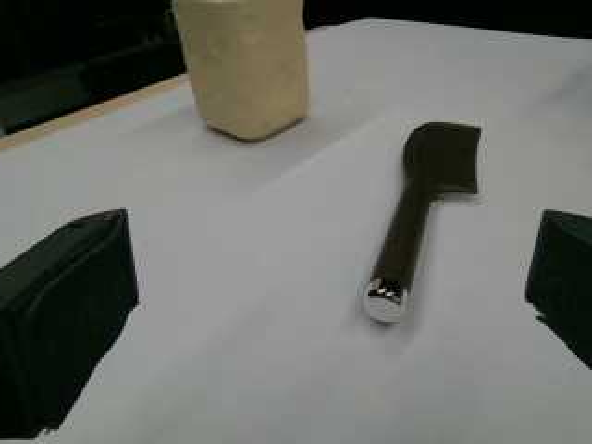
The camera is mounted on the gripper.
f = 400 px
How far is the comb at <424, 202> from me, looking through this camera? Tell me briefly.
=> The depth of the comb at <424, 202> is 0.236m.
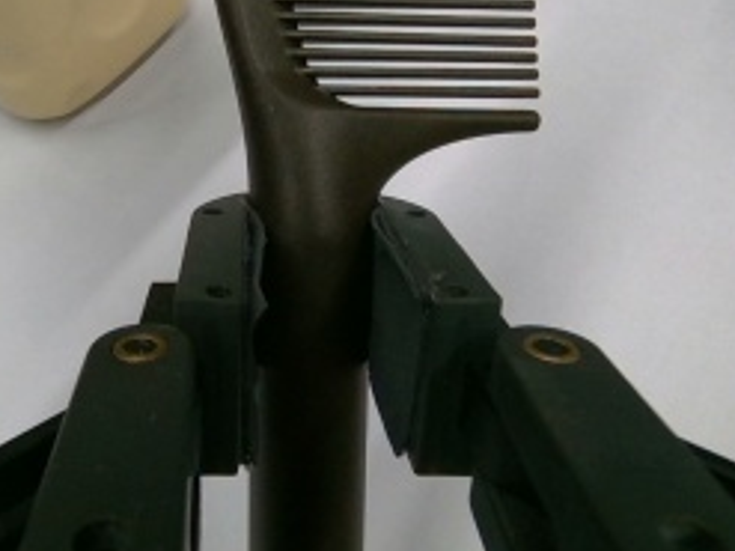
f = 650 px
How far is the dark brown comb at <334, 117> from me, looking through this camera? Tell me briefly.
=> The depth of the dark brown comb at <334, 117> is 0.094m.
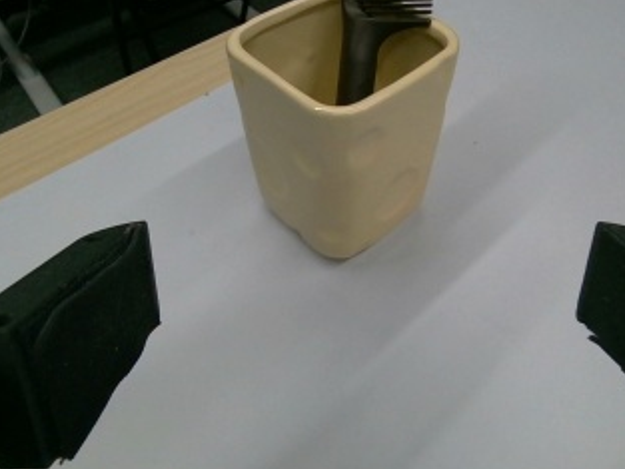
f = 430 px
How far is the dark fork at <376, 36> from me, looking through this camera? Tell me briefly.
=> The depth of the dark fork at <376, 36> is 0.201m.
